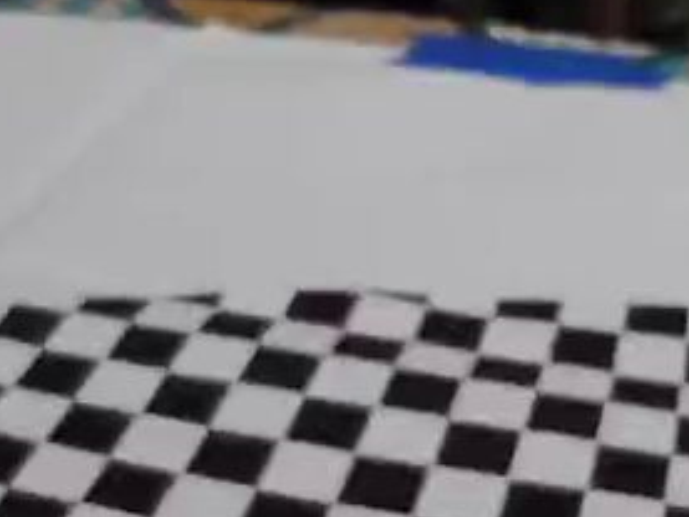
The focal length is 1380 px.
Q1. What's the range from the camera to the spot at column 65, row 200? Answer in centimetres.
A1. 47.8

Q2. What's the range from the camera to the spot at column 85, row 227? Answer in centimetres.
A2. 46.0

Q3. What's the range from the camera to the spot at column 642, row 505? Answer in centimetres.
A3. 32.9

